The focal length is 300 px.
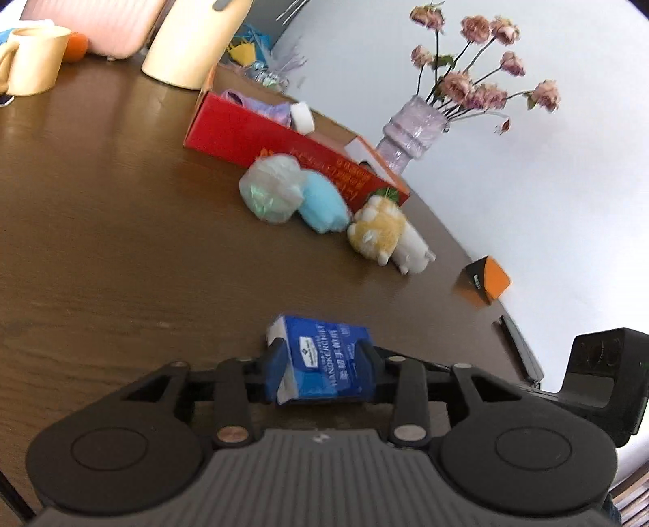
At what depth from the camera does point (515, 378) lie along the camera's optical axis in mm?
413

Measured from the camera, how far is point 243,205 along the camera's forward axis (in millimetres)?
283

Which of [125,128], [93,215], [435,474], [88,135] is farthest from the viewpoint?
[125,128]

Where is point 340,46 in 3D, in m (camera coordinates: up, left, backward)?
(1.383, -0.111, -1.485)

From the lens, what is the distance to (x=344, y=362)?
0.160m

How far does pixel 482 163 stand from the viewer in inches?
30.32

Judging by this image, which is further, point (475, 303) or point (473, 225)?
point (473, 225)

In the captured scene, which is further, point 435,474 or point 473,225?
point 473,225

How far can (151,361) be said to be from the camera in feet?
0.439

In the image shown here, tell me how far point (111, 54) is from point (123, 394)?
0.594 metres

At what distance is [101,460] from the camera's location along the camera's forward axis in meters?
0.040

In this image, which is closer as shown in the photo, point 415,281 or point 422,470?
point 422,470

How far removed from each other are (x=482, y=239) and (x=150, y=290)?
81.4 cm

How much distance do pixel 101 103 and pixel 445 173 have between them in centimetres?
91.3

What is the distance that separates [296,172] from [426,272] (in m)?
0.282

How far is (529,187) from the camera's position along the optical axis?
651 mm

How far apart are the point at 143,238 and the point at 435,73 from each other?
0.724 metres

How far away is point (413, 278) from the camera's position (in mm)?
410

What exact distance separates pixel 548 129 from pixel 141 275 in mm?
945

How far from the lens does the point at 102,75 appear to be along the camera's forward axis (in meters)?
0.297

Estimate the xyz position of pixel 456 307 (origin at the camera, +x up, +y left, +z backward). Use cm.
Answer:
(-5.6, -21.0, -44.2)

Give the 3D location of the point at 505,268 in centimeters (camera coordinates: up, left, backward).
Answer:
(0.8, -47.9, -69.4)

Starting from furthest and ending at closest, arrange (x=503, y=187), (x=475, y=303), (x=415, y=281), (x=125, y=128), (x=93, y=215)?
(x=503, y=187) → (x=475, y=303) → (x=415, y=281) → (x=125, y=128) → (x=93, y=215)
